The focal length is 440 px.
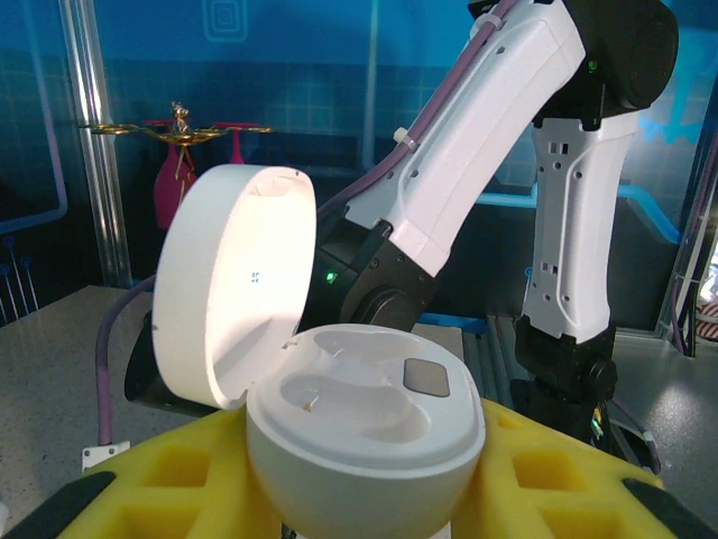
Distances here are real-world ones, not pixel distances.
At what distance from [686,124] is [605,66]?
48.1 centimetres

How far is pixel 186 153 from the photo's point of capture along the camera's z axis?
64.5cm

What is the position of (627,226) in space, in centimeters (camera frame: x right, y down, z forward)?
(42.8, -6.8, 69.0)

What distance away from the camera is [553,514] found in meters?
0.061

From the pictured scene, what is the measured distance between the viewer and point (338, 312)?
239 millimetres

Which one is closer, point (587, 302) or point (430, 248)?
point (430, 248)

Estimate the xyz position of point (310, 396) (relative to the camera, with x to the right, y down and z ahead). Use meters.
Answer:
(-0.009, 0.023, 0.079)

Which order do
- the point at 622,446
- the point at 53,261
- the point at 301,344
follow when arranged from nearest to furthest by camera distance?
the point at 301,344, the point at 622,446, the point at 53,261

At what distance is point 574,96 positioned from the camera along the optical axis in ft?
1.043

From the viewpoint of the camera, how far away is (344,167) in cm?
74.4

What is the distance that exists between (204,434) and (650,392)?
0.660 meters

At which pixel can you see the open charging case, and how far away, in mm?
(366, 432), 74 mm

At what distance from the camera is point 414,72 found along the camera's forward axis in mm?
676

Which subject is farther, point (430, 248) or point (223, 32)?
point (223, 32)

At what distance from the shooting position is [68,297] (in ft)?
2.567

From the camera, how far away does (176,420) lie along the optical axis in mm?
485

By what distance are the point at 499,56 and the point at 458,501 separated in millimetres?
257

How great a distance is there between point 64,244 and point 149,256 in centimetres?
14.6
